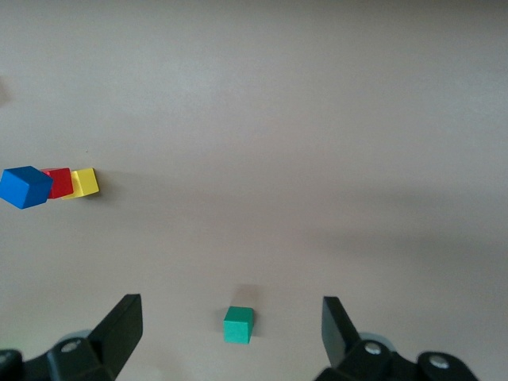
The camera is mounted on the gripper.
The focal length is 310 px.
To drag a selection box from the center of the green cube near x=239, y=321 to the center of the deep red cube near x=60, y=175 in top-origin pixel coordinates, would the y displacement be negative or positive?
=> negative
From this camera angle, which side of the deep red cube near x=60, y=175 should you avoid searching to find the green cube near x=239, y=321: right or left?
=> left
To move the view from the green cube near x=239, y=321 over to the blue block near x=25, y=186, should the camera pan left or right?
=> left
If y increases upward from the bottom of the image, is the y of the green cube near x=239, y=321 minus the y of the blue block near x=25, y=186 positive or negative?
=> negative
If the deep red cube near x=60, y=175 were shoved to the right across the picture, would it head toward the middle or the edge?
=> the middle
